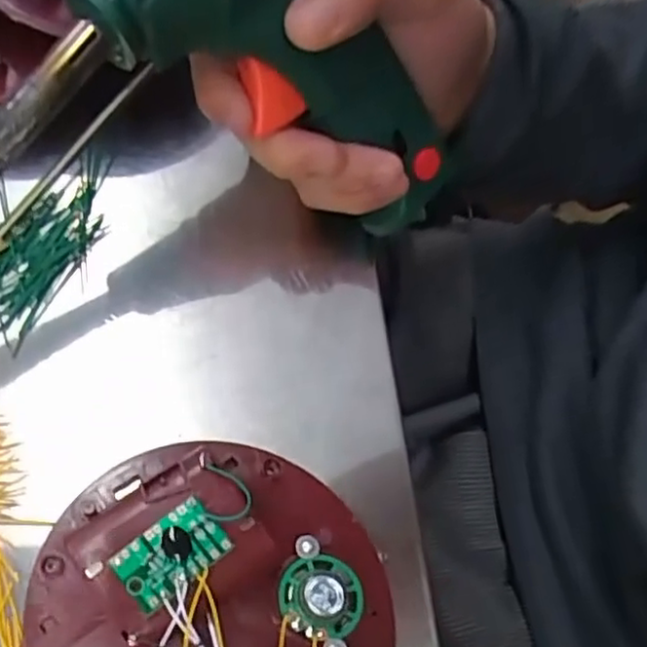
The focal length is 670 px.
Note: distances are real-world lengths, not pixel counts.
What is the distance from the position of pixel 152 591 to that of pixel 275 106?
167 mm

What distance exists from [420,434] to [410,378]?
33 millimetres

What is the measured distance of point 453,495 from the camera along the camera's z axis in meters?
0.392

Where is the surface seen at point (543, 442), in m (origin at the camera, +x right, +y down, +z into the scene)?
(0.111, 0.067, 0.385)

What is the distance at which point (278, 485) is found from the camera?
24.2cm

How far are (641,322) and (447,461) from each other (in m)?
0.114

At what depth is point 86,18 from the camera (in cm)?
19.6

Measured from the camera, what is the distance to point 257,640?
0.217m

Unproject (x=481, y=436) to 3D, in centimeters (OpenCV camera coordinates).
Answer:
(8.2, 6.4, 39.0)

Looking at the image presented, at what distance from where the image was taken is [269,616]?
221mm

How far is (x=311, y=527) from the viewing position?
0.239m

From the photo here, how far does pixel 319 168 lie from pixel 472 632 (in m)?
0.261

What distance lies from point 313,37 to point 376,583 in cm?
17.8

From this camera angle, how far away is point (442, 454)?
396 millimetres

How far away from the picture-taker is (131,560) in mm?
201

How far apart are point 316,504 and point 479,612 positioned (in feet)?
0.589

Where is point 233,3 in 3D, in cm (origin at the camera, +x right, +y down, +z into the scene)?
(-2.9, -9.3, 21.3)

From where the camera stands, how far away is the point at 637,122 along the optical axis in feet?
1.180
